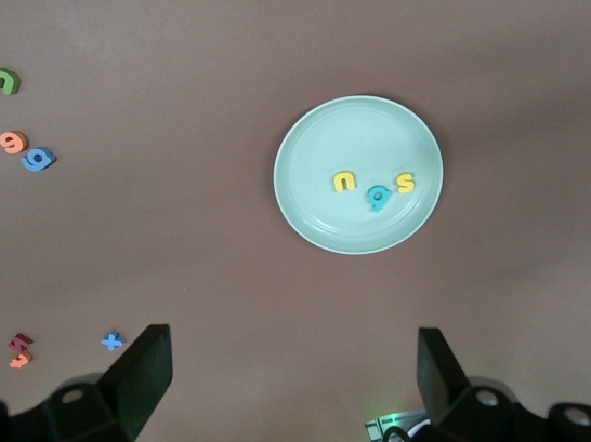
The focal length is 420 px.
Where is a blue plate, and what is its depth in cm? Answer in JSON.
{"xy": [365, 136], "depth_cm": 49.2}
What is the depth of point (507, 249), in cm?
55.0
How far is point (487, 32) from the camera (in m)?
0.452
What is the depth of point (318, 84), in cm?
47.2
